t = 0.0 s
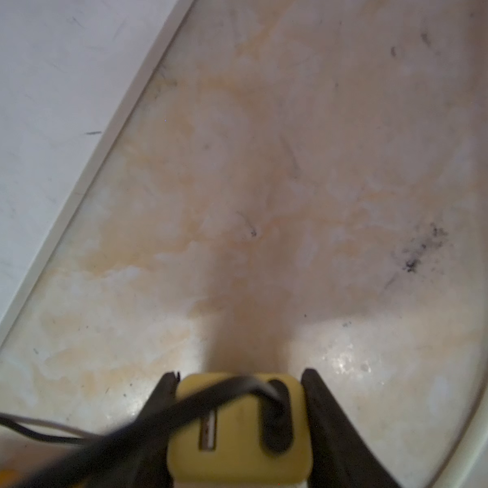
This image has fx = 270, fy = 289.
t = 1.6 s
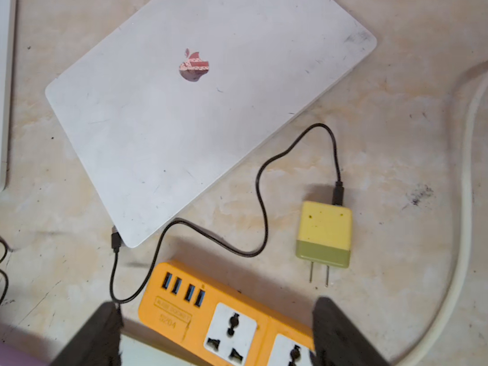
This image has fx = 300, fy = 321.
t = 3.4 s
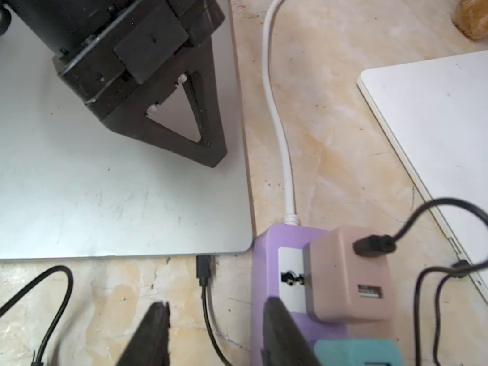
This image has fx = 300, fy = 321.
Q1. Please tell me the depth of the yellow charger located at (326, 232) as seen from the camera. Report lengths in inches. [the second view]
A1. Around 9.7 inches.

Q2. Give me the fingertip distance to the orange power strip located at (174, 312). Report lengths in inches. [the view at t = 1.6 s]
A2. Approximately 6.7 inches.

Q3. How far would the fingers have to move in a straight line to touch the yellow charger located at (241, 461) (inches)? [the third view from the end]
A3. Approximately 1.0 inches.

